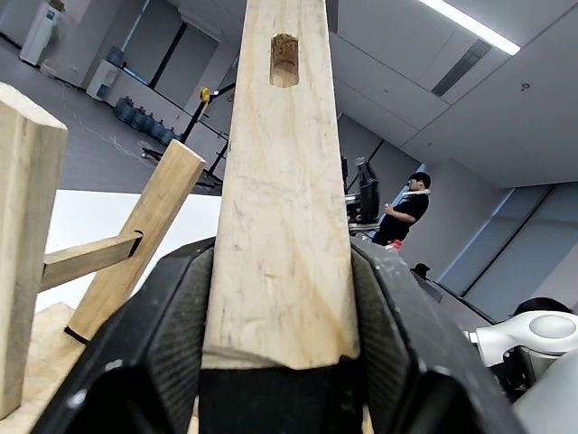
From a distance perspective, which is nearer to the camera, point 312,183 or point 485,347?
point 312,183

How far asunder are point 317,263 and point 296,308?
0.014 m

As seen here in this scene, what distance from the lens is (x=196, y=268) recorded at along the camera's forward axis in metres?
0.071

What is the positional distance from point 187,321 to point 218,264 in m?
0.017

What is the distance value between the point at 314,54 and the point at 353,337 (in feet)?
0.351

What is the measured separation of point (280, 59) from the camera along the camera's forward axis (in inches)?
4.49

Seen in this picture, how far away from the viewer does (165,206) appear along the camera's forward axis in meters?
0.247

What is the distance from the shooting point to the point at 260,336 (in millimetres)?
69

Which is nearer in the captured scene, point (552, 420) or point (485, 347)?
point (552, 420)

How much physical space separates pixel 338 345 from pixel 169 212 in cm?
22.3

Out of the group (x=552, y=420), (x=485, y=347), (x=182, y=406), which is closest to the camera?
(x=182, y=406)

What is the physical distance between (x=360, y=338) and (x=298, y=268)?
0.024 metres

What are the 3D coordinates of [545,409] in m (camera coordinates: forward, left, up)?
(0.234, -0.223, -0.155)

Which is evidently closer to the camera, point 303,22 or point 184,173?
point 303,22

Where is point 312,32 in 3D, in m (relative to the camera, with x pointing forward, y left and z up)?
(0.115, -0.009, 0.084)

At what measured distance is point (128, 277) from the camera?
26.3cm

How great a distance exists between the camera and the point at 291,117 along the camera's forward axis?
0.097m

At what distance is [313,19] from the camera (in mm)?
117

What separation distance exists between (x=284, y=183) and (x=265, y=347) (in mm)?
49

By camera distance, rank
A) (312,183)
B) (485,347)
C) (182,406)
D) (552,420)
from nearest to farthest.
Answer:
1. (182,406)
2. (312,183)
3. (552,420)
4. (485,347)

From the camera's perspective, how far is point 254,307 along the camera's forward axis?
0.235ft

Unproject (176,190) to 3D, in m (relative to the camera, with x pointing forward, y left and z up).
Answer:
(0.243, 0.101, 0.037)

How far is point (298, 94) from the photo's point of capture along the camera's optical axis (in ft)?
0.333
